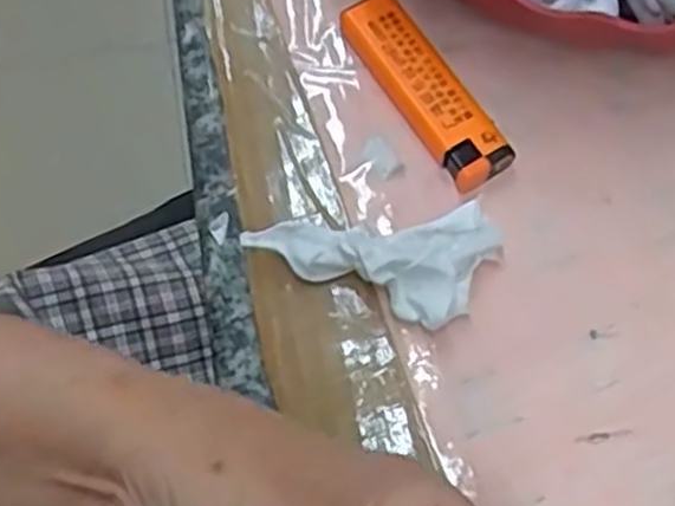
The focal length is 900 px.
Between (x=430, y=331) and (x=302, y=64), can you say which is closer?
(x=430, y=331)

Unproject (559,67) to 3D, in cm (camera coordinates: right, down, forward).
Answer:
(8.2, -6.9, 32.9)

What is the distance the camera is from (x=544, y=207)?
1.011 feet

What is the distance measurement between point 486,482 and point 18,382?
13.9cm

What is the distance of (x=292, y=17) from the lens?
1.132 ft

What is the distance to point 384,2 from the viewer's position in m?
0.327

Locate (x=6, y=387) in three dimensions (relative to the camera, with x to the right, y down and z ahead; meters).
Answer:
(-0.088, 0.036, 0.244)

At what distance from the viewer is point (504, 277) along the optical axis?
0.980 ft

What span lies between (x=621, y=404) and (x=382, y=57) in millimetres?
145

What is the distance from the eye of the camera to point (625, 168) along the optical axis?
314mm

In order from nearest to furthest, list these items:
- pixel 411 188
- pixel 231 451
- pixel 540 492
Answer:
pixel 231 451, pixel 540 492, pixel 411 188

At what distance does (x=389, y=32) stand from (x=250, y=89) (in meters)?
0.056

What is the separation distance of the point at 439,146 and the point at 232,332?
0.095 meters

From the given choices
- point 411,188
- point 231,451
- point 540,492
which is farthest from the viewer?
point 411,188

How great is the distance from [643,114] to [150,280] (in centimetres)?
27.2

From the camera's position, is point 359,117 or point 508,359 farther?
point 359,117

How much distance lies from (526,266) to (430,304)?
0.132 feet

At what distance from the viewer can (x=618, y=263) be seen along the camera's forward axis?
0.985ft

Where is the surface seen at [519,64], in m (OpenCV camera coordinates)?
(0.068, -0.071, 0.333)

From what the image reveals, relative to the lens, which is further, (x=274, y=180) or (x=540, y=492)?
(x=274, y=180)

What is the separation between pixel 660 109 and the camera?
32.1cm

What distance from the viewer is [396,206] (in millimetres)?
312

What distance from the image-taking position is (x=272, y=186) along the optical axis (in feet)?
1.037
